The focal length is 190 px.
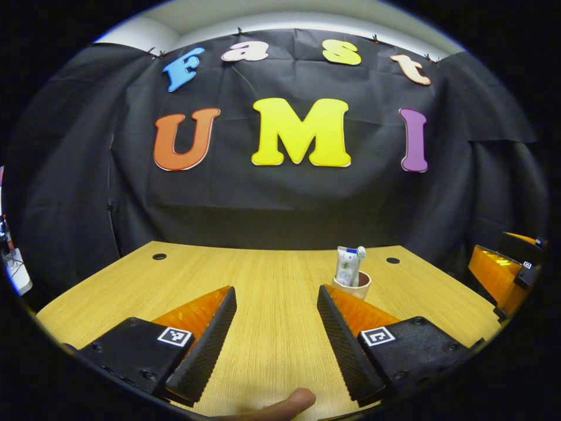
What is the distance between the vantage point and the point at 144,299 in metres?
0.268

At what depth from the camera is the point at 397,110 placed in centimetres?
42.5

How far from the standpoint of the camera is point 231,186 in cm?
51.5

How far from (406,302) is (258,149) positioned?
555mm

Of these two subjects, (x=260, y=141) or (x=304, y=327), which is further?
(x=260, y=141)

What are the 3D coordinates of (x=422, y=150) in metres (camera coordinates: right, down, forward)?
(0.466, -0.227, 0.452)

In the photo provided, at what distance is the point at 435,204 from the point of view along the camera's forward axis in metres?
0.481

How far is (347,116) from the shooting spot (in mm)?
451

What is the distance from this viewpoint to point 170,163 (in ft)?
1.700

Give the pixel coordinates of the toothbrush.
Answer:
(359, 256)

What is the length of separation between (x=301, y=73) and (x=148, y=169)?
2.003 feet

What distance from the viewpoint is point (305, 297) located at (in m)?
0.344

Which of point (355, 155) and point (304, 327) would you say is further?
point (355, 155)

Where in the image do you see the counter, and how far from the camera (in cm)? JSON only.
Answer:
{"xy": [258, 275], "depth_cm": 42.6}

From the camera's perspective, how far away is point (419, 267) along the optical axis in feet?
1.285

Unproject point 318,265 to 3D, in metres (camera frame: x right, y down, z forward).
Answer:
(0.101, 0.166, 0.473)

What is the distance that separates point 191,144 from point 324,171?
0.417 metres

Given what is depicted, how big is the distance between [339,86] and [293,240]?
55.2 cm
